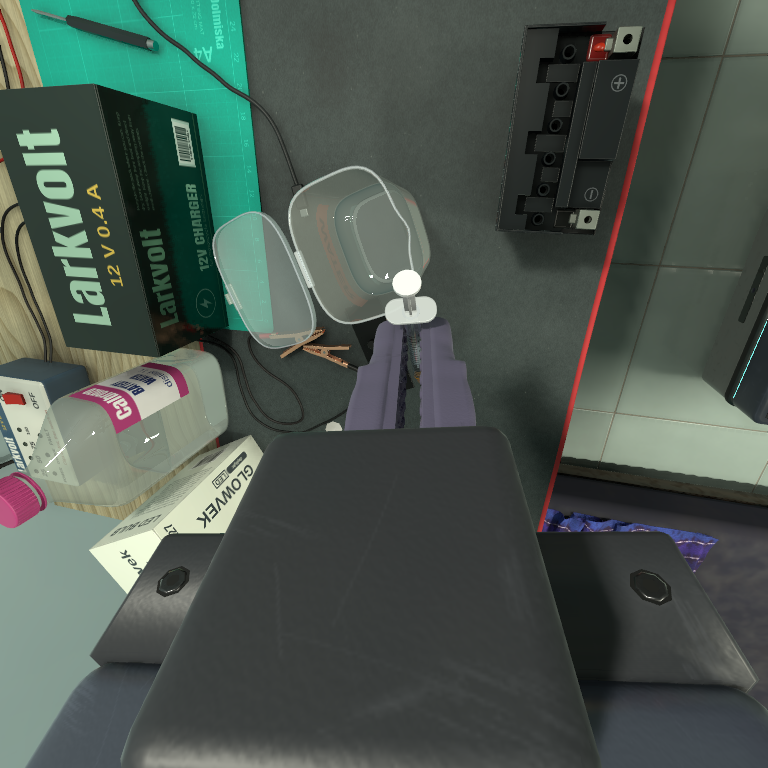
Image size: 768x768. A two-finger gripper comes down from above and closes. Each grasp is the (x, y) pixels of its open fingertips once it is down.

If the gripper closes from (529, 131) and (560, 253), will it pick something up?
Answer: No

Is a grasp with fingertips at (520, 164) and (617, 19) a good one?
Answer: No

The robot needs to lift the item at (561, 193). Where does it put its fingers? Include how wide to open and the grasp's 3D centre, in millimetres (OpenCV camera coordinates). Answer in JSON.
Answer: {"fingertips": [[490, 143], [627, 145]], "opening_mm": 83, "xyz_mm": [111, -154, 257]}

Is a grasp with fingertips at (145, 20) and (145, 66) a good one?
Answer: No

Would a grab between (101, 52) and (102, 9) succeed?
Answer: Yes

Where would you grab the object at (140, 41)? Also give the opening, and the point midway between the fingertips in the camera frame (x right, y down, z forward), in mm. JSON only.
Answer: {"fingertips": [[97, 6], [99, 53]], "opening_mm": 32, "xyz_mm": [-245, -304, 344]}

